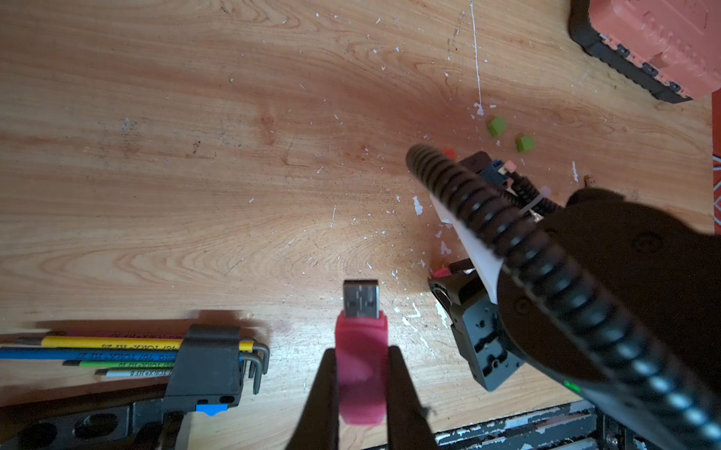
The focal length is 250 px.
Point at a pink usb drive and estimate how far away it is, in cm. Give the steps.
Position in the image: (362, 374)
Endpoints: (361, 280), (361, 425)
Span in the image = 425 − 280 = 145 px
Real span ≈ 5.1 cm
Depth = focal length × real span / span in the image = 250 × 5.1 / 145 = 8.8 cm
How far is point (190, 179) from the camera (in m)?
0.209
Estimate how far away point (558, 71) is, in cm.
35.1
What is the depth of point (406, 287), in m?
0.266
